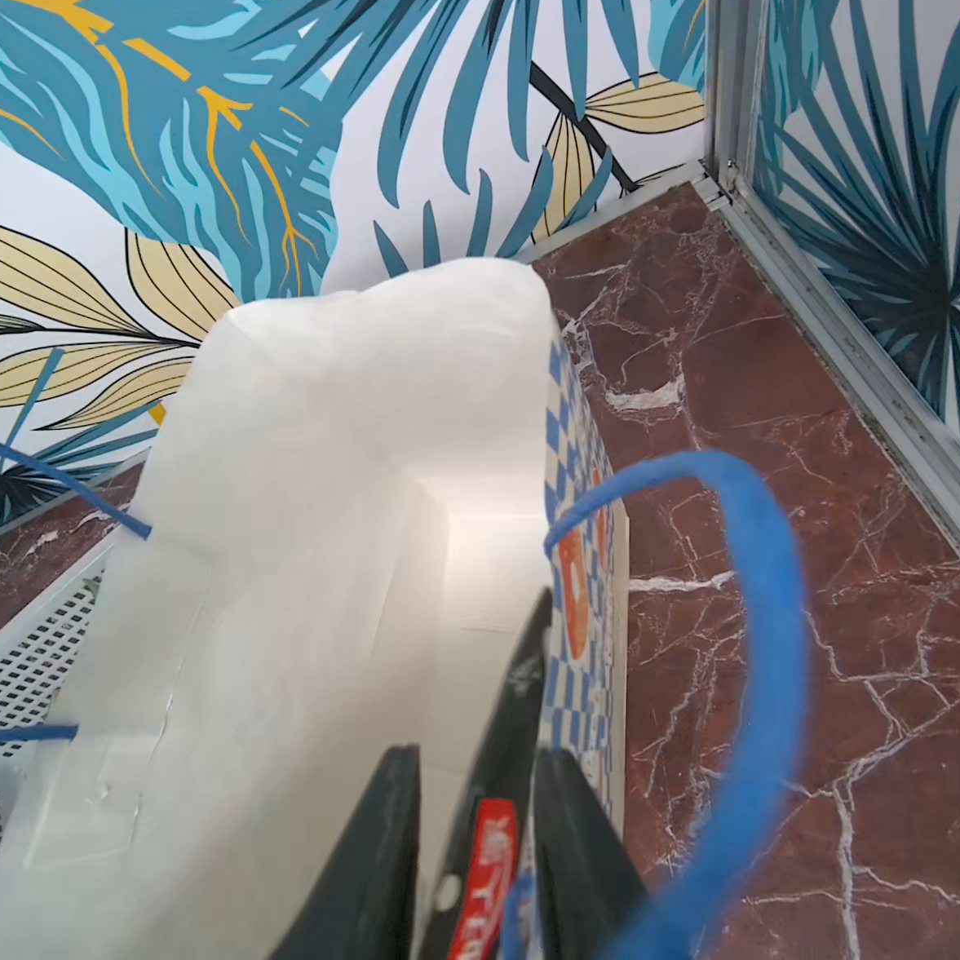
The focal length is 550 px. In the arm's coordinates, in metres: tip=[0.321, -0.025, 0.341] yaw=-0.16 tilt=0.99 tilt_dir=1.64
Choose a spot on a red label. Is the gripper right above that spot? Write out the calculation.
Red label: at (494, 856)
Spot straight below the gripper: (639, 778)
Gap right in the image ≈ -0.002 m
Gap up in the image ≈ -0.011 m
Image right, in the arm's axes = (cos(yaw), sin(yaw)) = (cos(-0.16), sin(-0.16)) = (0.987, -0.159)
Image up, in the arm's axes = (-sin(yaw), cos(yaw)) = (0.159, 0.987)
Move = gap right · image right + gap up · image up = -0.002 · (0.987, -0.159) + (-0.011) · (0.159, 0.987) = (-0.004, -0.011) m
Target = tip + move = (0.321, -0.025) + (-0.004, -0.011) = (0.317, -0.036) m
Length of the move = √((-0.004)² + (-0.011)²) = 0.012 m
Lined up (within 0.02 m)? 0.012 < 0.02, so yes
